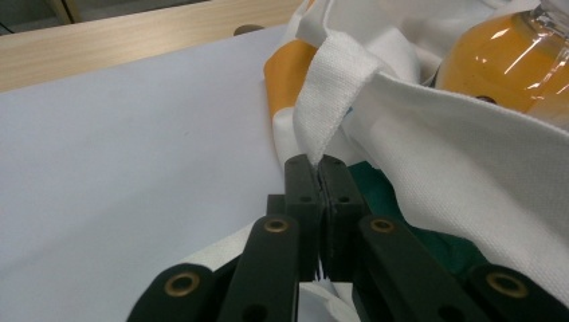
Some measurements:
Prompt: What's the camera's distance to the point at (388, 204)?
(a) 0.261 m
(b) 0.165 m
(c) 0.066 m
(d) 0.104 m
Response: b

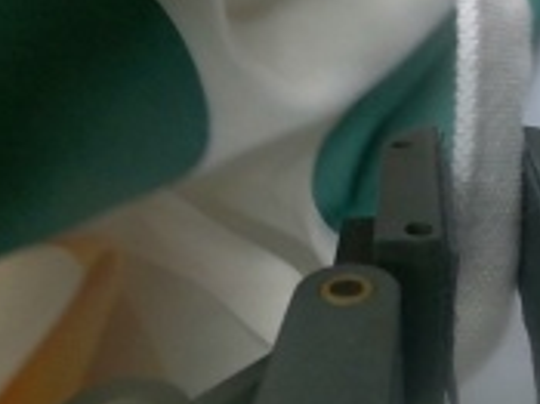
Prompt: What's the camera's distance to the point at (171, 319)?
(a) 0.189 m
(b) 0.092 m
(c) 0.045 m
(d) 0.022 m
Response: a

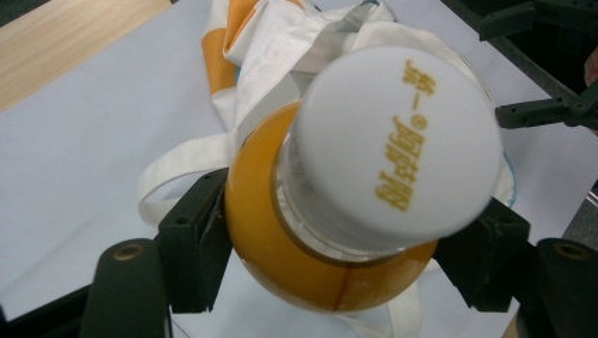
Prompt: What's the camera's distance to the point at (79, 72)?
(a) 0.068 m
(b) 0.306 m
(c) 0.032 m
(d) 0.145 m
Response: b

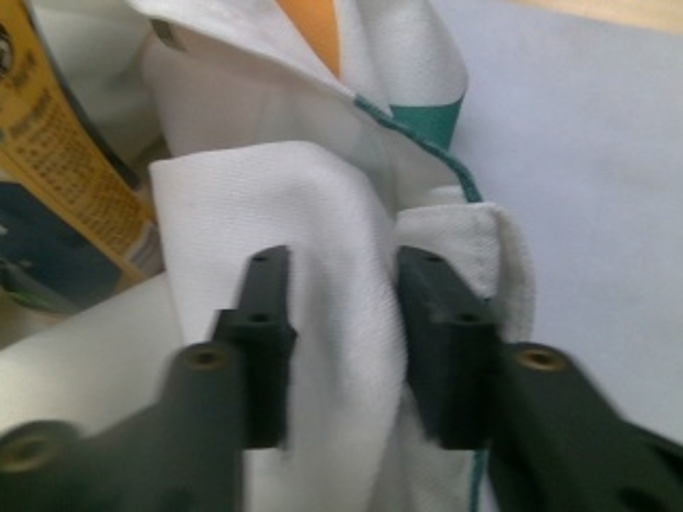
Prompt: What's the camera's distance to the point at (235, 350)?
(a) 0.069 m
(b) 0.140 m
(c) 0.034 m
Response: a

